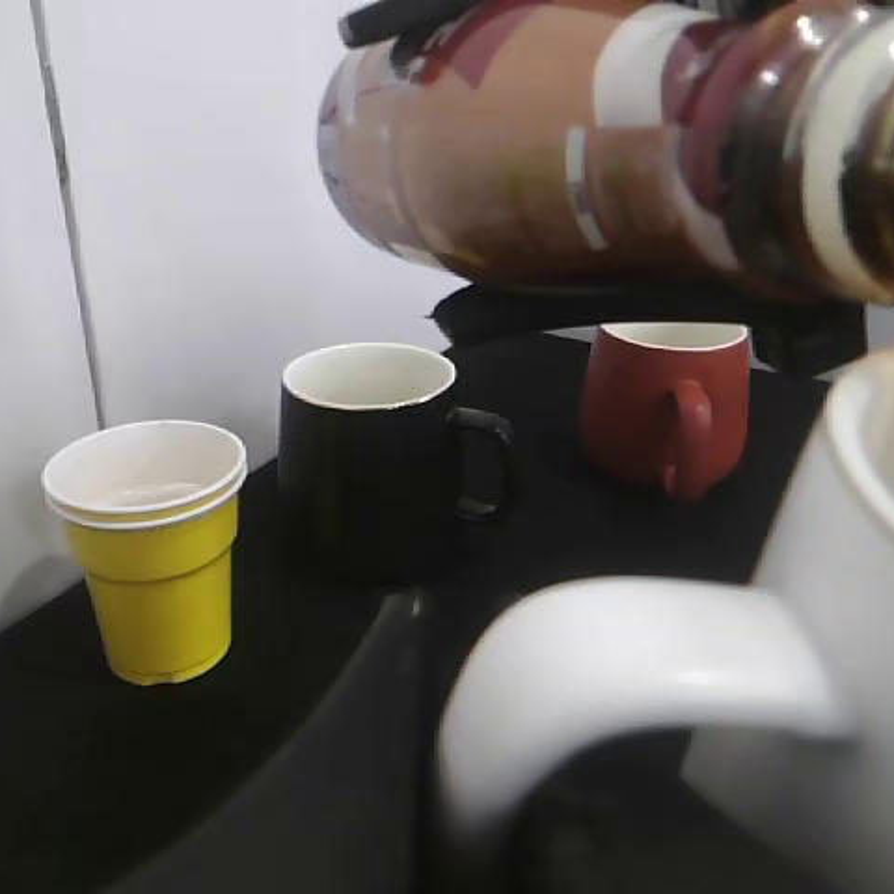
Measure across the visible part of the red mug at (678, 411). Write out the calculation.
Actual span ≈ 9.1 cm
Endpoints: (582, 411), (747, 411)
Span in the image = 747 − 582 = 165 px
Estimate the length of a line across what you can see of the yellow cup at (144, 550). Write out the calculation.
Actual span ≈ 10.4 cm
Endpoints: (144, 423), (144, 684)
Span in the image = 684 − 423 = 261 px
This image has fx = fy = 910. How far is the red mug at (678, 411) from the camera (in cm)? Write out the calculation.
Depth = focal length × actual span ÷ span in the image = 910 × 9.1 ÷ 165 = 50.2 cm
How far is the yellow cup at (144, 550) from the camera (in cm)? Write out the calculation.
Depth = focal length × actual span ÷ span in the image = 910 × 10.4 ÷ 261 = 36.3 cm
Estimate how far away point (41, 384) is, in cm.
39.0
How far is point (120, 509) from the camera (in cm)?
32.2
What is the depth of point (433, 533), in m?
0.425
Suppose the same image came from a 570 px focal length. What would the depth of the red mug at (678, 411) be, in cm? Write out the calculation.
Depth = focal length × actual span ÷ span in the image = 570 × 9.1 ÷ 165 = 31.4 cm
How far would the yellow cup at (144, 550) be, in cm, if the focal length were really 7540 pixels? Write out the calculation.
Depth = focal length × actual span ÷ span in the image = 7540 × 10.4 ÷ 261 = 300.4 cm
